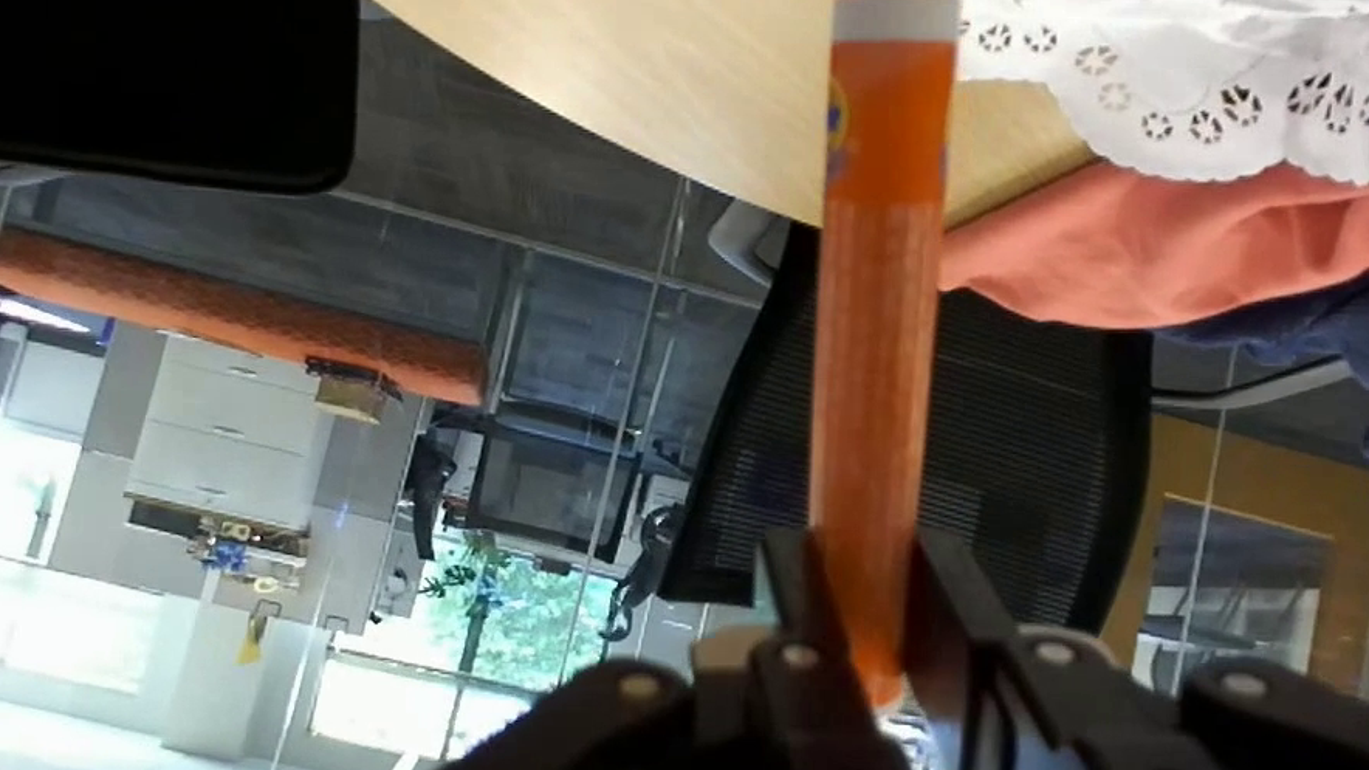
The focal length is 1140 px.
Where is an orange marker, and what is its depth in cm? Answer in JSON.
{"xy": [898, 2], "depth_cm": 13.8}
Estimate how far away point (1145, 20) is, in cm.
36.3
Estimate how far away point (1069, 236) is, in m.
0.552
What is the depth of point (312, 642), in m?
4.718
